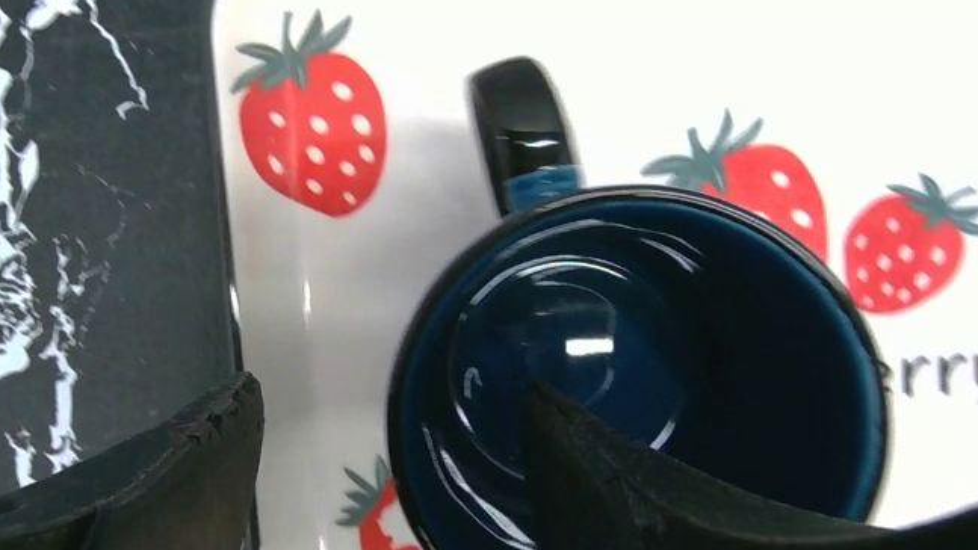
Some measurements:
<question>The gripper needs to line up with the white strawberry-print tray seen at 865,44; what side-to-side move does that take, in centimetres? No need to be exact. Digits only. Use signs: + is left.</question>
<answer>-14</answer>
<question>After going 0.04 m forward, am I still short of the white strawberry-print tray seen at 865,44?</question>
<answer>yes</answer>
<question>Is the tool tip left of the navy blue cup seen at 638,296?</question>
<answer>yes</answer>
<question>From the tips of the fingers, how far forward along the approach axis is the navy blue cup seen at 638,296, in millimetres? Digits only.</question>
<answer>20</answer>
